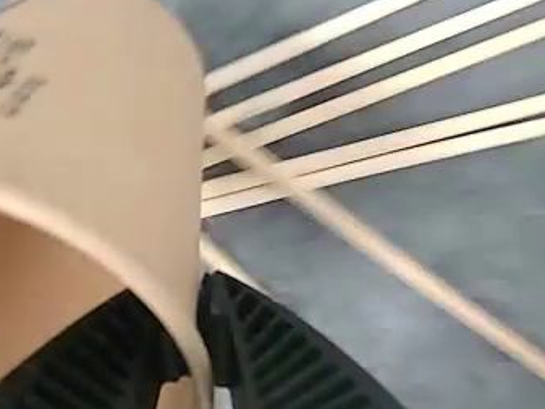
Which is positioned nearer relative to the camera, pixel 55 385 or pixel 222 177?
pixel 55 385

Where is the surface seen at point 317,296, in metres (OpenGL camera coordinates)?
(0.015, -0.031, -0.251)

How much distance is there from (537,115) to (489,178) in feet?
0.084

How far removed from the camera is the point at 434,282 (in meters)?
0.253

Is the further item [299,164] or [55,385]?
[299,164]

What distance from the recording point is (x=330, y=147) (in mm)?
236

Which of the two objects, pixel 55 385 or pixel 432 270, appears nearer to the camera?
pixel 55 385

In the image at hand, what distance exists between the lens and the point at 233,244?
0.243m

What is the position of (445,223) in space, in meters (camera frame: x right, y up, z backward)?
(0.059, -0.006, -0.249)

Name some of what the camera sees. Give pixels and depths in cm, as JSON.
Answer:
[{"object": "loose wooden chopsticks", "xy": [443, 67], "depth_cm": 23.0}]

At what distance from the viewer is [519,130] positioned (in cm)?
24.0

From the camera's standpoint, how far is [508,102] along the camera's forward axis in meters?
0.240

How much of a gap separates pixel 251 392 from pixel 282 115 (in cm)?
14.0

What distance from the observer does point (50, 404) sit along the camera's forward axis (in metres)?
0.094

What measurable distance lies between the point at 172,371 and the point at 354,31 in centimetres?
14.4

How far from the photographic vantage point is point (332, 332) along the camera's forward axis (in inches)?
10.04

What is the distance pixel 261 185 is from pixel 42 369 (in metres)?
0.141

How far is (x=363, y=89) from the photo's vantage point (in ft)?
0.752
